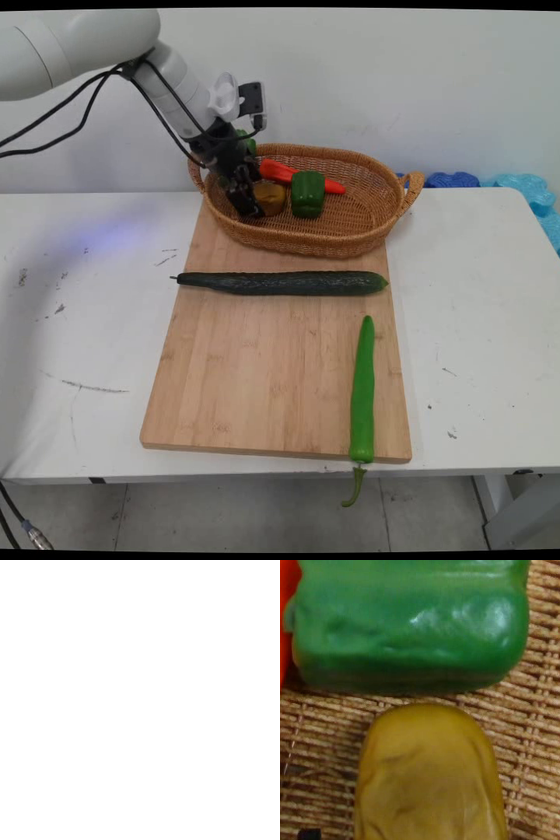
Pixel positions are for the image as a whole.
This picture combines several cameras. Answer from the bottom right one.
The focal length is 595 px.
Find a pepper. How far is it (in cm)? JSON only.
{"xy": [408, 608], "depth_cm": 18.9}
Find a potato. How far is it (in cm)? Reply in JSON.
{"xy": [432, 815], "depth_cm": 18.4}
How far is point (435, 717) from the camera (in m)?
0.192
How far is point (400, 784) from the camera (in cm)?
18.7
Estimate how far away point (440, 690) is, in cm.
22.8
